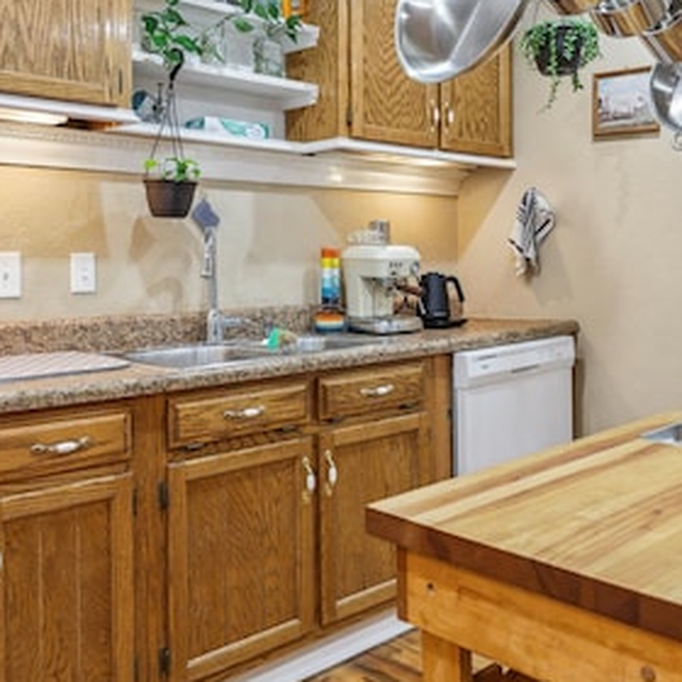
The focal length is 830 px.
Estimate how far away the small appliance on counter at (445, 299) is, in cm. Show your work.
Opposite edges: (436, 271), (436, 328)
Physical size ≈ 21.7 cm
Apparent size = 328 − 271 = 57 px
Depth = focal length × physical size / apparent size = 830 × 21.7 / 57 = 316.0 cm
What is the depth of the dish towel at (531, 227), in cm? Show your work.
Opposite edges: (540, 191), (520, 276)
Physical size ≈ 35.9 cm
Apparent size = √((540 − 520)² + (276 − 191)²) = 87 px
Depth = focal length × physical size / apparent size = 830 × 35.9 / 87 = 342.5 cm
